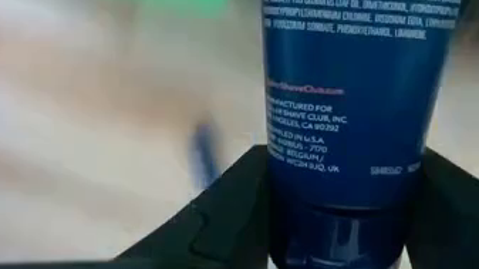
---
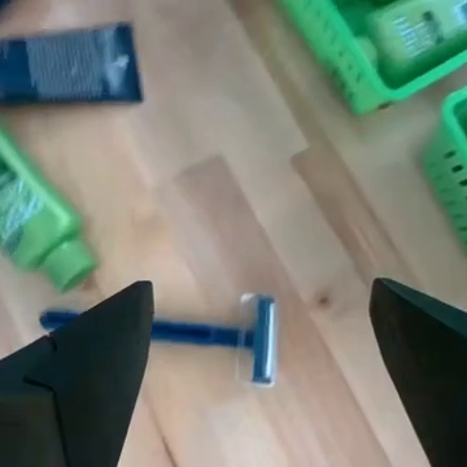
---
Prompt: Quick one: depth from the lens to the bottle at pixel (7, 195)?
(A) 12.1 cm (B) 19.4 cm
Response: (B) 19.4 cm

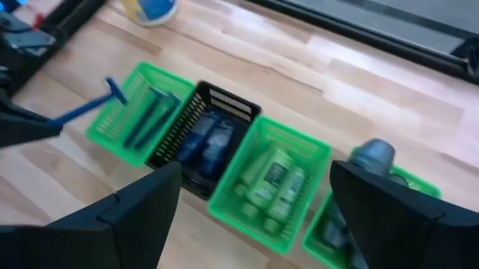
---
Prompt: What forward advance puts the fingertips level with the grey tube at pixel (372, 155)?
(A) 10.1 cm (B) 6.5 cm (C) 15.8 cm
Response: (C) 15.8 cm

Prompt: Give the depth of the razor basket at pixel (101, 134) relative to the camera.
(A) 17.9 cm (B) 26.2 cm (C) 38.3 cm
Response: (C) 38.3 cm

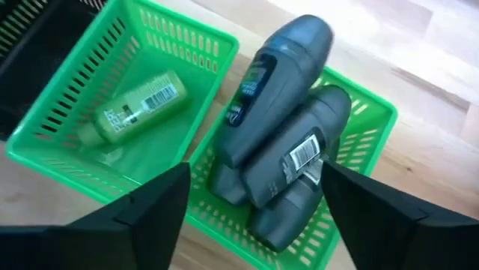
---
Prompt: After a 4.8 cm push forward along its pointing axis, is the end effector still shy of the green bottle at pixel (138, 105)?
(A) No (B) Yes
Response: (B) Yes

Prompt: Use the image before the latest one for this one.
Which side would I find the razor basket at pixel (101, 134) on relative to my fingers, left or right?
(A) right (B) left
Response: (B) left

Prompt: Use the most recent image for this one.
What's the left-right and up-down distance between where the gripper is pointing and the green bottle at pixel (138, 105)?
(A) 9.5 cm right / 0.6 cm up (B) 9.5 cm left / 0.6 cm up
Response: (B) 9.5 cm left / 0.6 cm up

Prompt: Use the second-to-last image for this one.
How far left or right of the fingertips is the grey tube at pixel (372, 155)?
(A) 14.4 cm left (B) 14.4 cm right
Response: (B) 14.4 cm right

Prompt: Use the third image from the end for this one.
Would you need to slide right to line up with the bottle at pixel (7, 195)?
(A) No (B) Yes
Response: (A) No

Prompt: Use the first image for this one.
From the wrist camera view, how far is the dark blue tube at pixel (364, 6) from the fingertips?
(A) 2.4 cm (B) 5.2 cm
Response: (B) 5.2 cm

